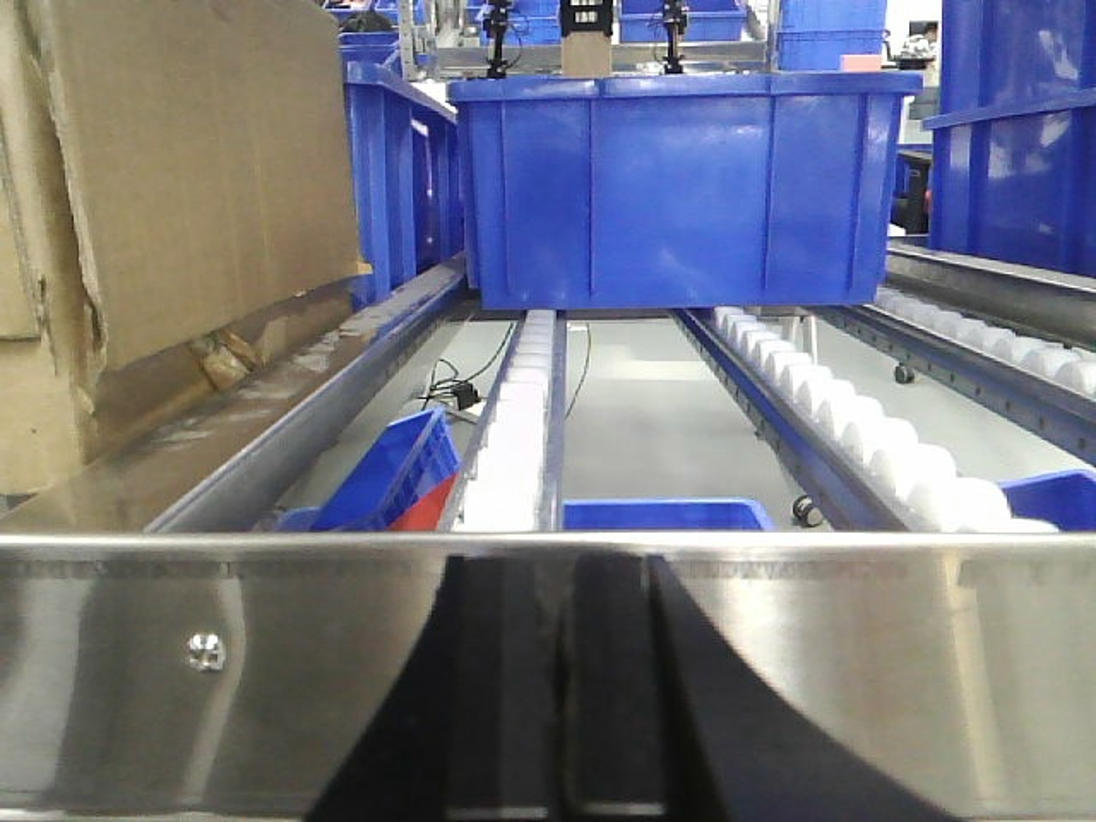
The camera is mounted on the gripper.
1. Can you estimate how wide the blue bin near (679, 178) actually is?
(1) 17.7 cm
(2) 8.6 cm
1
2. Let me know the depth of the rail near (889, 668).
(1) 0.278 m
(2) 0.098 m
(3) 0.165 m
3
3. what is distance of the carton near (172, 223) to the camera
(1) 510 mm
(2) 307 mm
2
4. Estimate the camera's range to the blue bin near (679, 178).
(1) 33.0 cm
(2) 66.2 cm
2
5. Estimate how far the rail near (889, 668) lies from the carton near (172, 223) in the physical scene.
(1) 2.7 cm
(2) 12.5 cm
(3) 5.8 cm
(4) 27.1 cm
4
